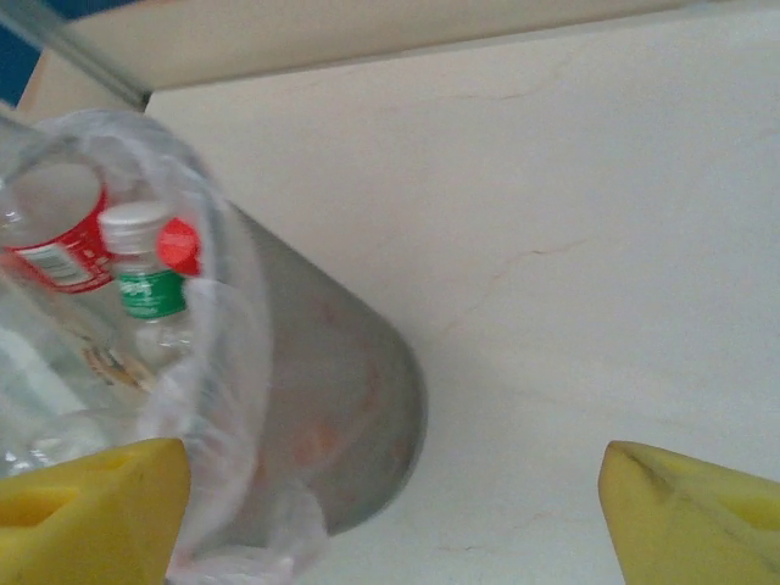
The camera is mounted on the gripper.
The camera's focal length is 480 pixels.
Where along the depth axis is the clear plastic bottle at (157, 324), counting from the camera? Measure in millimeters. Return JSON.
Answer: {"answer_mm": 272}
